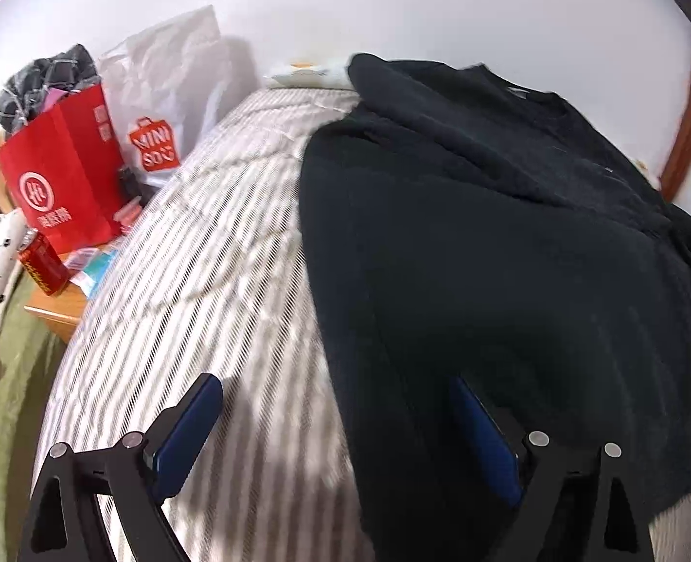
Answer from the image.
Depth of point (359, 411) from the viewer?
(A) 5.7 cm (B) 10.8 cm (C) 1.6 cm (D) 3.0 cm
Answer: B
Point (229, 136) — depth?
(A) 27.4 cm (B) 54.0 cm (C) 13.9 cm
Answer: A
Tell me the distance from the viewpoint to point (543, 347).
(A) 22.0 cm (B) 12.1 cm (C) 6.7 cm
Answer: B
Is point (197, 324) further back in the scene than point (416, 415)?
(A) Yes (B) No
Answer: A
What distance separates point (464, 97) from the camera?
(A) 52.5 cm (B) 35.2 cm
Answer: B
